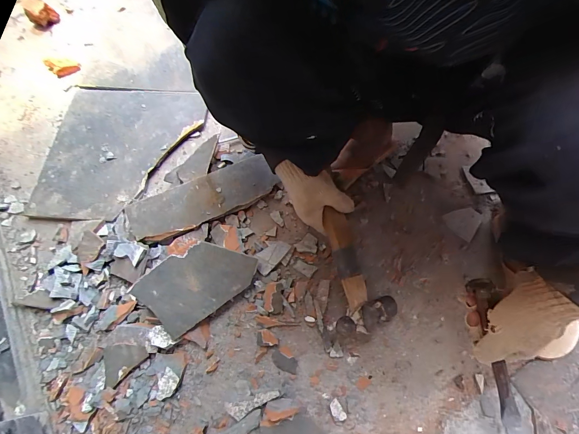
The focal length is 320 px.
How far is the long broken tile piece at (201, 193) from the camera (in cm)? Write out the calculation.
Edges: (130, 231), (275, 175)
True size: about 28.2 cm
Size in pixels = sqrt((275 - 130)^2 + (231 - 175)^2) = 155 px
Distance = focal length * true size / size in pixels = 320 * 28.2 / 155 = 58.2 cm
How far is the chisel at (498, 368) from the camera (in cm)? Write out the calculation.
Edges: (477, 278), (519, 433)
True size: about 18.9 cm
Size in pixels = sqrt((519 - 477)^2 + (433 - 278)^2) = 161 px
Distance = focal length * true size / size in pixels = 320 * 18.9 / 161 = 37.6 cm
